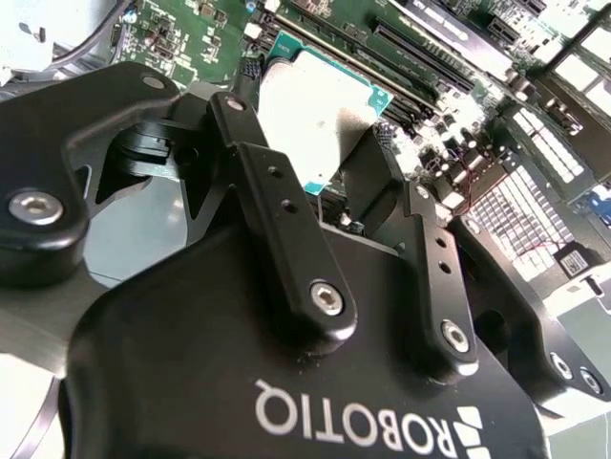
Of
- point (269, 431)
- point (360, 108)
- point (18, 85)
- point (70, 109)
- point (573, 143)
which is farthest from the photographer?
point (18, 85)

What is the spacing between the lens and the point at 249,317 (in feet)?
0.230

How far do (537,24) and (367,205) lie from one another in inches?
8.49

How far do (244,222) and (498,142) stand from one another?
298 mm

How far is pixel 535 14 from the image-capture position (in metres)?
0.248

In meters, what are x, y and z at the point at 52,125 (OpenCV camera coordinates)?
(-0.052, -0.021, 0.077)

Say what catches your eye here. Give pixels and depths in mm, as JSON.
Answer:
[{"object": "cpu", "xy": [319, 115], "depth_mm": 147}]

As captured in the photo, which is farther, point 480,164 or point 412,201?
point 480,164

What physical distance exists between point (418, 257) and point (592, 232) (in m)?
0.195

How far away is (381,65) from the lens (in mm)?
272

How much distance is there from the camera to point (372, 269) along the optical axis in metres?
0.095

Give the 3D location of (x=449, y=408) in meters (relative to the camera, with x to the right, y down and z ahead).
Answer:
(0.029, 0.036, 0.074)

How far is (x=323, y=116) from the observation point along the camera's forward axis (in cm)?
14.7

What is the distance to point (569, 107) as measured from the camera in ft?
0.805

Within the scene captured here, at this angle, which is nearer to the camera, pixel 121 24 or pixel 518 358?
pixel 518 358

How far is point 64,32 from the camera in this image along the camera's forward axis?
26.4 centimetres

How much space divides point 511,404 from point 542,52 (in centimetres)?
27.8

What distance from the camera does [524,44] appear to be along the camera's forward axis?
263mm
